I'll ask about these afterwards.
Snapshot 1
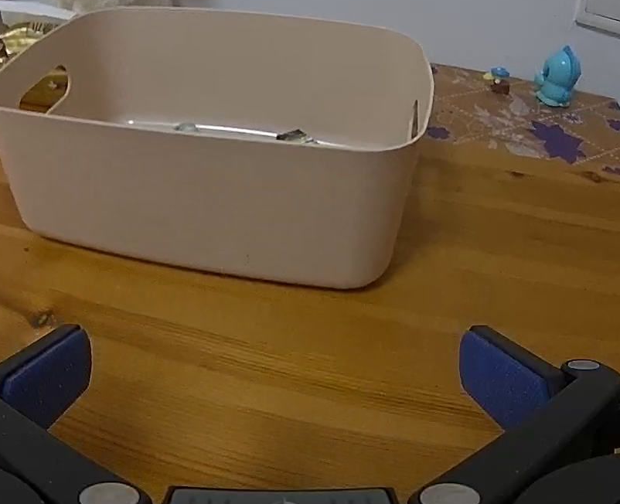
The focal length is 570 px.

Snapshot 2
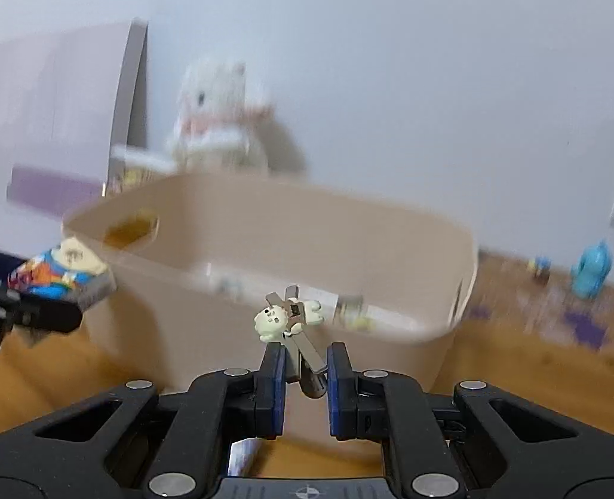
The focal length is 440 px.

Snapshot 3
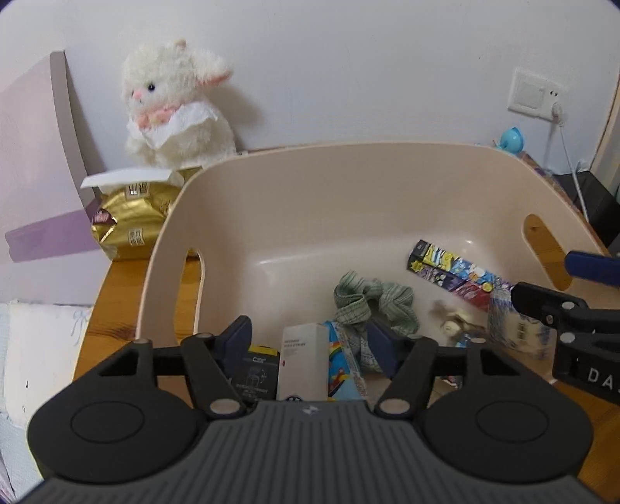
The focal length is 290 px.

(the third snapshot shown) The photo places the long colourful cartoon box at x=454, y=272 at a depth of 24.8 centimetres.
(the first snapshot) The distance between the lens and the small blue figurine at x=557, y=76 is 60.4 centimetres.
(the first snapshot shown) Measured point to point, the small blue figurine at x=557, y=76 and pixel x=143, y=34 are 45.3 centimetres apart.
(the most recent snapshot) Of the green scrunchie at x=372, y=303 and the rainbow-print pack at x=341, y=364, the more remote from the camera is the green scrunchie.
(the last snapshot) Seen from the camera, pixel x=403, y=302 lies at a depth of 22.2 centimetres.
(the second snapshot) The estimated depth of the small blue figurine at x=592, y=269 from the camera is 48.8 centimetres.
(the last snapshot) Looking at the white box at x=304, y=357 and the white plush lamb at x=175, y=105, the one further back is the white plush lamb.
